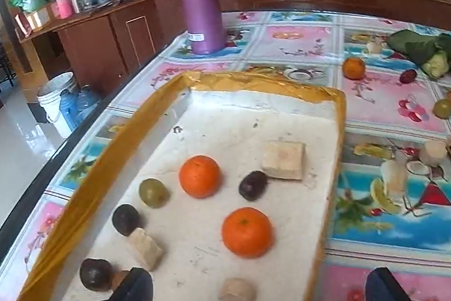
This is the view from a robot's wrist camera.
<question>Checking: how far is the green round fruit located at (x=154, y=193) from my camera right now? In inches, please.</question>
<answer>9.3 inches</answer>
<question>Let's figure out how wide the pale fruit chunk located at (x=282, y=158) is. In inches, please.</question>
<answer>1.3 inches</answer>
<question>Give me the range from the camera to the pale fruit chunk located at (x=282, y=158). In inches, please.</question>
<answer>9.2 inches</answer>
